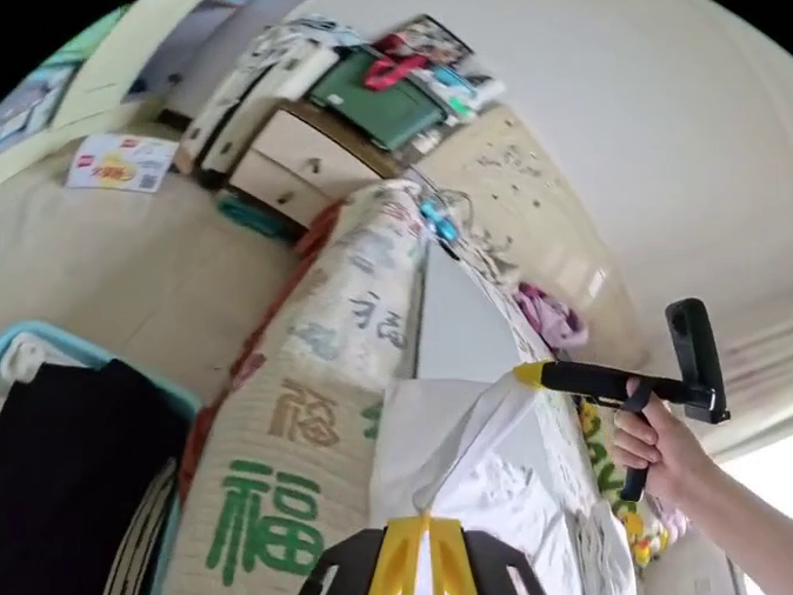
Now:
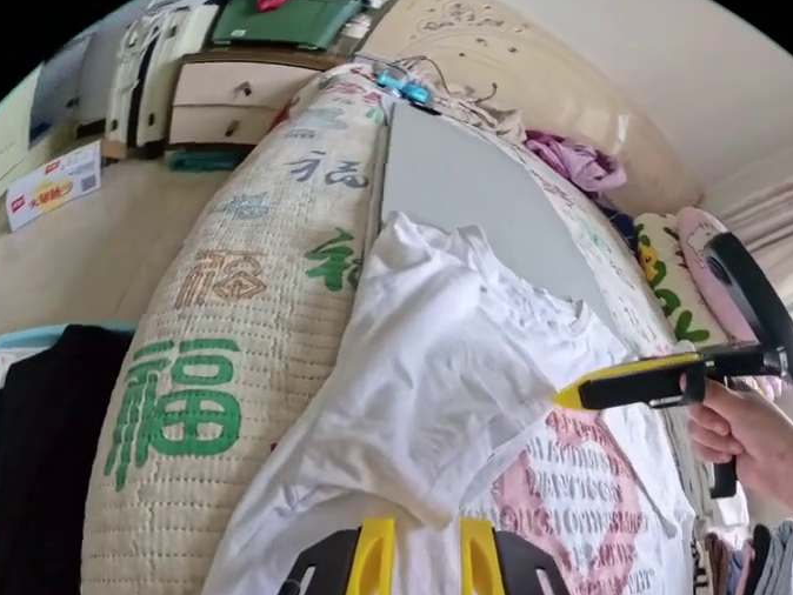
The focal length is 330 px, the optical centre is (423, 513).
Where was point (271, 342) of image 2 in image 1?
[341, 492]
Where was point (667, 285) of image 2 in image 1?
[599, 438]
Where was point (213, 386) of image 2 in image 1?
[306, 521]
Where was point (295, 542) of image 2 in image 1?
out of view
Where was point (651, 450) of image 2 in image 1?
[565, 590]
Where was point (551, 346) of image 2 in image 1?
[507, 512]
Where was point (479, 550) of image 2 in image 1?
moved
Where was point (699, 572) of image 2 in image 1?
out of view
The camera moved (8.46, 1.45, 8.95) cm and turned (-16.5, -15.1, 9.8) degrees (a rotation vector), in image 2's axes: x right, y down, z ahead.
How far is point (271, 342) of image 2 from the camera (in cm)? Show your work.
In image 1: (341, 492)
Lens distortion: too large to triangulate
Estimated depth ≈ 16.9 cm
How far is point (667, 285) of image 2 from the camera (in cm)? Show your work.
In image 1: (599, 438)
Lens distortion: too large to triangulate
Estimated depth ≈ 75.9 cm
